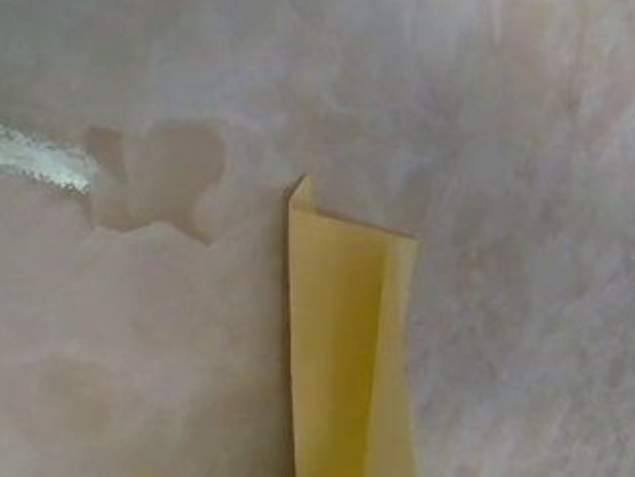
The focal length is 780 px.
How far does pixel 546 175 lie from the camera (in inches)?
13.00

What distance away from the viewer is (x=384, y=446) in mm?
261

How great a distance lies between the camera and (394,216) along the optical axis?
24.8 centimetres

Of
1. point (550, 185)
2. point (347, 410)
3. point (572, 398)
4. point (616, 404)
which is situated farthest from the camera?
point (616, 404)

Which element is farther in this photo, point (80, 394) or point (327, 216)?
point (327, 216)

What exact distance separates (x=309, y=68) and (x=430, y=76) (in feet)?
0.189

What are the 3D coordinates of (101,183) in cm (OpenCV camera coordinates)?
(-4.4, -1.1, 15.7)

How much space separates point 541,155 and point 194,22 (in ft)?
0.643

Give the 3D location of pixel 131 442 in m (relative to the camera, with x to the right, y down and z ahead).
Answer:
(-0.045, 0.049, 0.186)

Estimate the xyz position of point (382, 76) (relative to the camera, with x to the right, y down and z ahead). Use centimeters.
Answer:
(1.8, -4.6, 22.2)

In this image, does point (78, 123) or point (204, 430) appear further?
point (204, 430)

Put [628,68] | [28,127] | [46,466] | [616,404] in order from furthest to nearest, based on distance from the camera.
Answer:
[616,404], [628,68], [46,466], [28,127]

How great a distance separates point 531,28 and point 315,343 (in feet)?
0.463

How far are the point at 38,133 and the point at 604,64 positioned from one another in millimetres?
273

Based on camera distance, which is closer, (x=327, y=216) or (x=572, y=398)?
(x=327, y=216)

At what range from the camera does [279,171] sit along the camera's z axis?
0.654ft

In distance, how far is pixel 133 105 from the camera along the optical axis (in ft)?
0.518

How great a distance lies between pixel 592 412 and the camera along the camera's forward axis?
0.492 metres

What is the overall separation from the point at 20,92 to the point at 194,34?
0.138 feet

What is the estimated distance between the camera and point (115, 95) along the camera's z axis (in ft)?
0.504

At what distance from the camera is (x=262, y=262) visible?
0.204 metres

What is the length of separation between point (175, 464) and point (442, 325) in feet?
0.424

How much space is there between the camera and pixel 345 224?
22.5cm
